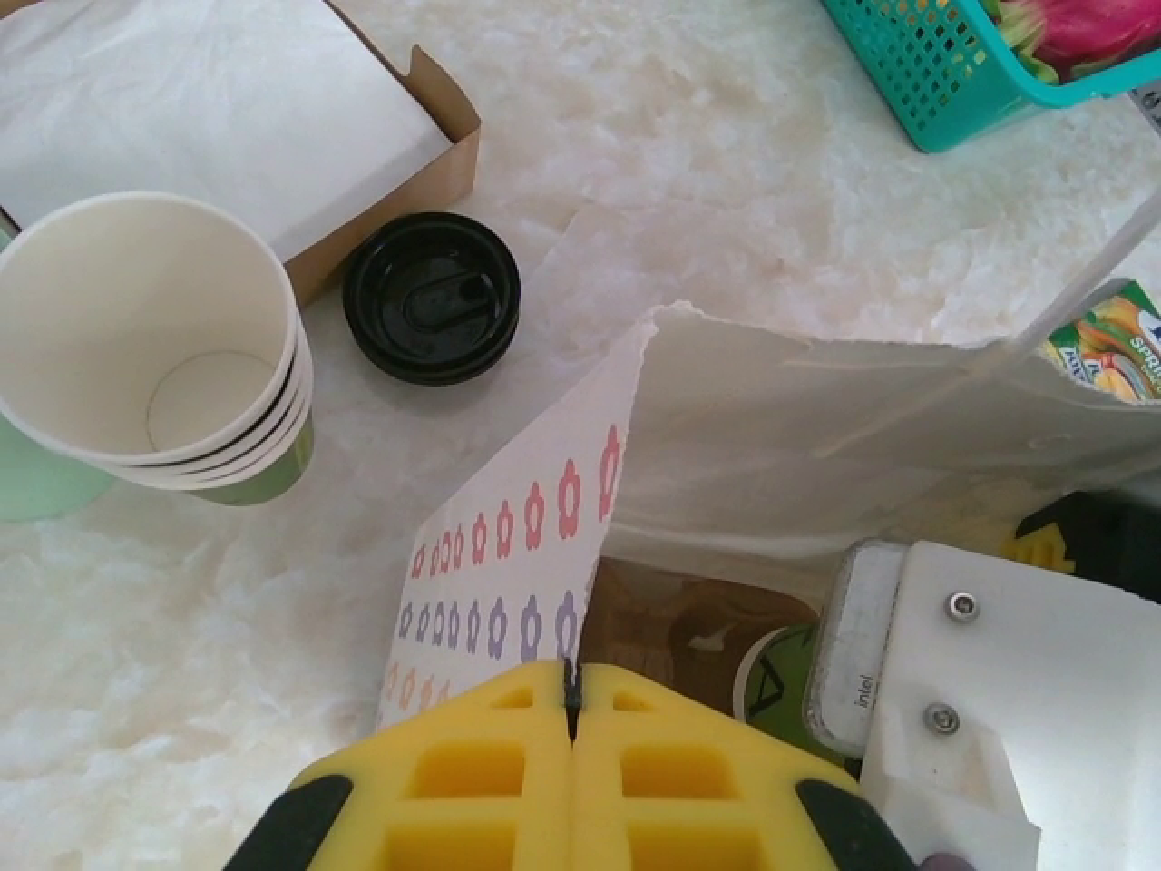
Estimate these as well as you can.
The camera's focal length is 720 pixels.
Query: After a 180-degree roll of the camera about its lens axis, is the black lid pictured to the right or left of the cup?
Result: left
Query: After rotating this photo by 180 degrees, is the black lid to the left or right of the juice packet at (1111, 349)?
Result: right
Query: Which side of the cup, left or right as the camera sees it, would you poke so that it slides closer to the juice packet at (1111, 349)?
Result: left
